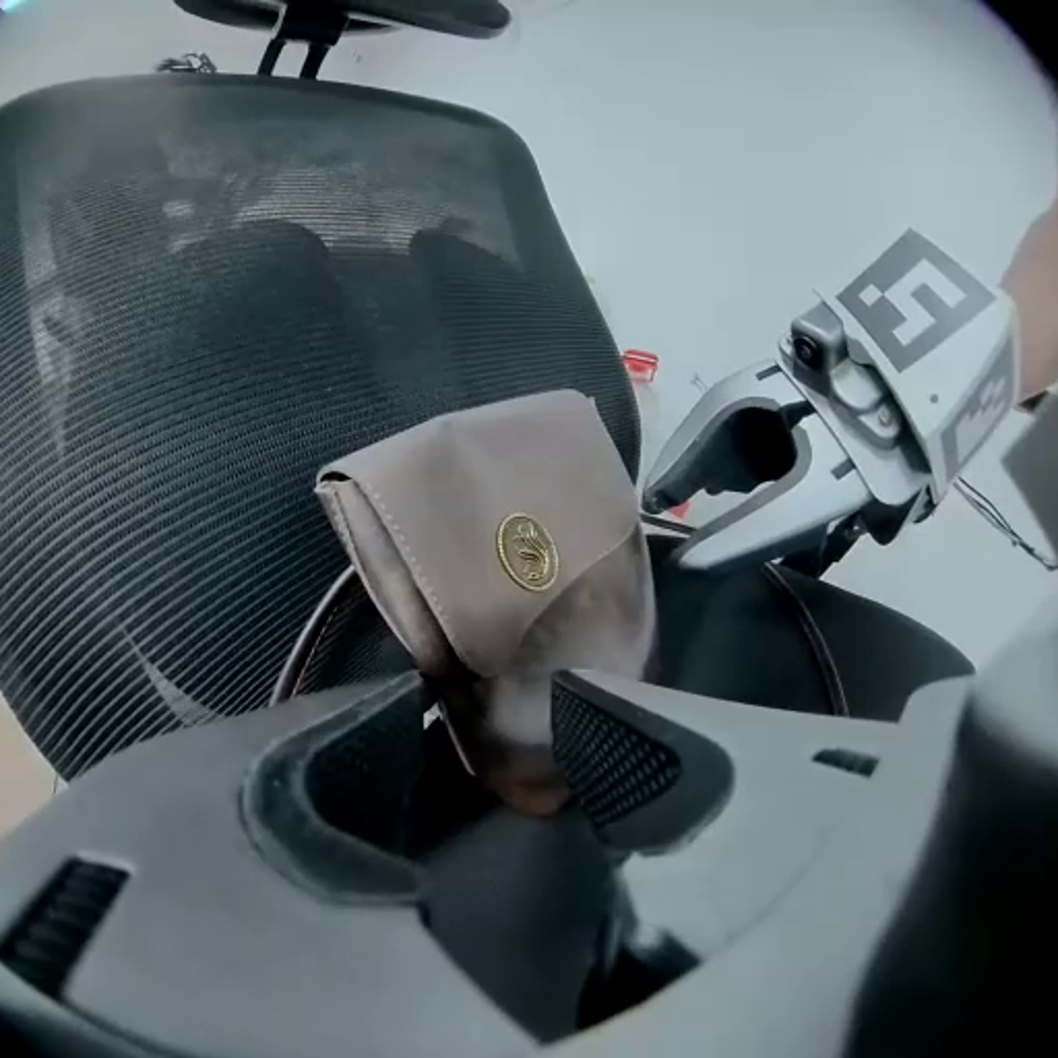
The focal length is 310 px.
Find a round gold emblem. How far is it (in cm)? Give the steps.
Pixel: (530, 556)
Endpoints: (509, 515), (545, 587)
Span in pixels = √((545 - 509)² + (587 - 515)²) = 80 px
Actual span ≈ 3.2 cm
Distance = focal length × actual span / span in pixels = 310 × 3.2 / 80 = 12.4 cm
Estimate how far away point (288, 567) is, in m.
0.108
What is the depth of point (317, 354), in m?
0.115
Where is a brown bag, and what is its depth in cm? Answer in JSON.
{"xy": [488, 527], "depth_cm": 11.2}
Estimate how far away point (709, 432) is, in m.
0.150
